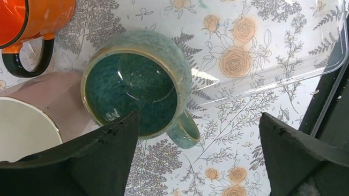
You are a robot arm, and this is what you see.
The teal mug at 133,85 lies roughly six inches from the fingertips.
